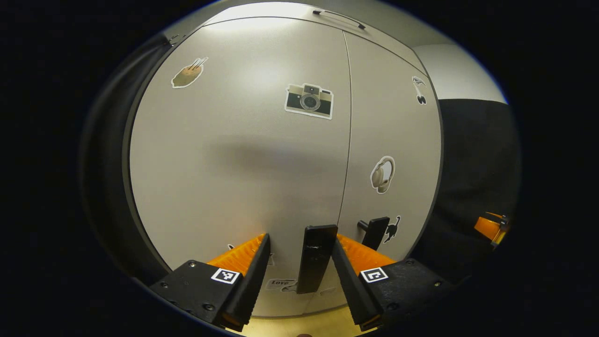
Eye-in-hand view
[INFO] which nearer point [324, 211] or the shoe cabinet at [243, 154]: The shoe cabinet at [243, 154]
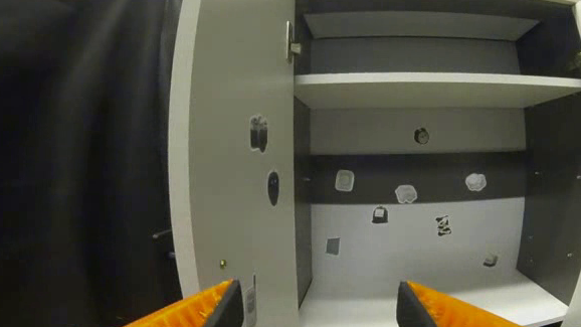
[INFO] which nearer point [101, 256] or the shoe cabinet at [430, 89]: The shoe cabinet at [430, 89]
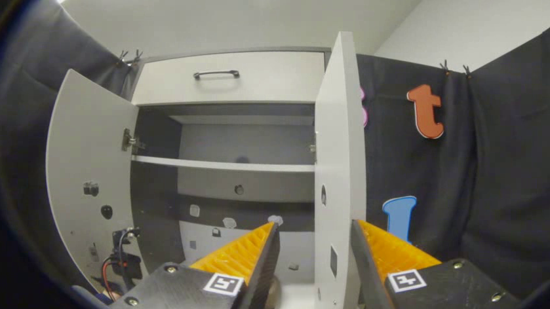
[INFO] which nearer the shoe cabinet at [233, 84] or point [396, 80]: The shoe cabinet at [233, 84]
